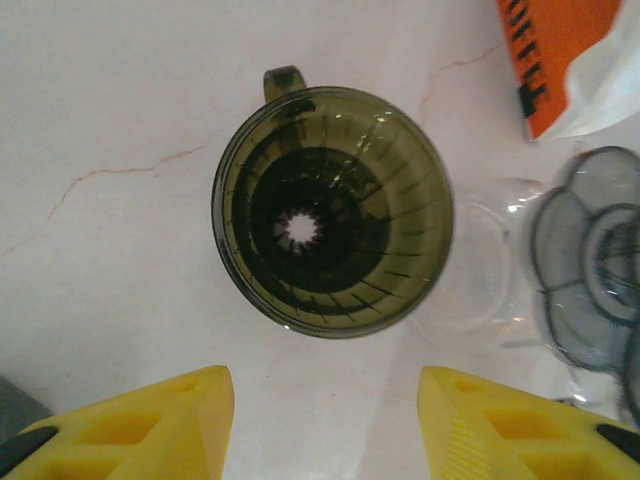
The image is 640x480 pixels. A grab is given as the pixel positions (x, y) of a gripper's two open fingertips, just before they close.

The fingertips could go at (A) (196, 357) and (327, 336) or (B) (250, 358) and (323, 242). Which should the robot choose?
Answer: B

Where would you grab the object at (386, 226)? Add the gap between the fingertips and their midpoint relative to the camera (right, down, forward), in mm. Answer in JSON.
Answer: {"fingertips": [[160, 251], [313, 233]], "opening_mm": 70, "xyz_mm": [-37, 1, 180]}

